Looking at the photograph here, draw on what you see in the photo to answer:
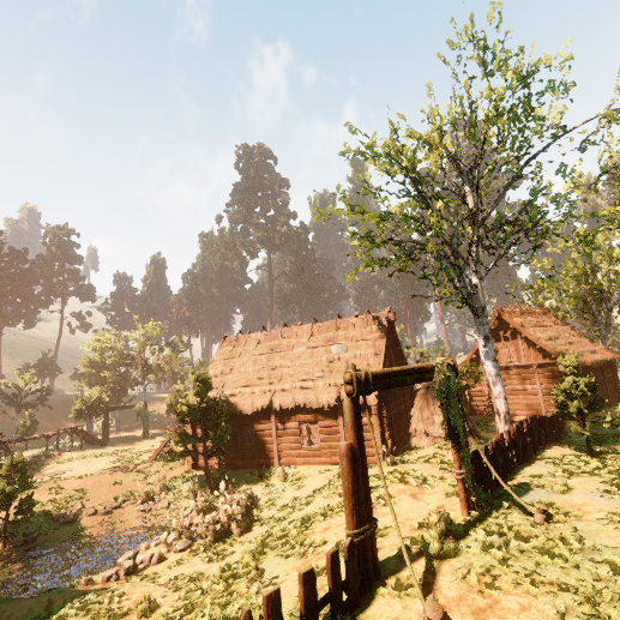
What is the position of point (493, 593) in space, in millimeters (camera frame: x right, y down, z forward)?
(2887, 4413, 5992)

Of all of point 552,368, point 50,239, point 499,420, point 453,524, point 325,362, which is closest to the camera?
point 453,524

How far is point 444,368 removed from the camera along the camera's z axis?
921 centimetres

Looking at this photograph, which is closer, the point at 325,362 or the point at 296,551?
the point at 296,551

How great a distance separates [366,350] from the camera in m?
21.3

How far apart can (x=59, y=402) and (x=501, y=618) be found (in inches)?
2712

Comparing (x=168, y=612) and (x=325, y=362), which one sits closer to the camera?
(x=168, y=612)

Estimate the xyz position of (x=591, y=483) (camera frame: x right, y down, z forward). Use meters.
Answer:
(7.52, 4.62, 9.89)

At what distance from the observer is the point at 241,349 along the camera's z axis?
86.9 ft

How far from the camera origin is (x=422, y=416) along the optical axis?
61.5 ft

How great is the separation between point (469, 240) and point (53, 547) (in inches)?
876

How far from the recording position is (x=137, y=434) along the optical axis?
1786 inches

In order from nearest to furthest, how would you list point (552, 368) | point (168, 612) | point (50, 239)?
point (168, 612) → point (552, 368) → point (50, 239)

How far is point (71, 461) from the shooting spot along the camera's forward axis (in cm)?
3038

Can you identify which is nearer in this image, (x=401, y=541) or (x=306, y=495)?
(x=401, y=541)

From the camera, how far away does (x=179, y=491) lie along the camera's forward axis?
21145 mm

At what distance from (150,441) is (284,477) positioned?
24.2 m

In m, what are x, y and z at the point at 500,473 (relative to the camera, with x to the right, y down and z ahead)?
(5.63, 4.78, 11.09)

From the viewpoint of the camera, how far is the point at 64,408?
59533mm

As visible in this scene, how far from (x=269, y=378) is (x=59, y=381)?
75.2 m

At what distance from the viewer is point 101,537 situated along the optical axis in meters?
18.6

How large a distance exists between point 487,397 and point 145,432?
3431cm

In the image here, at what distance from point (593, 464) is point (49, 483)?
93.7 ft
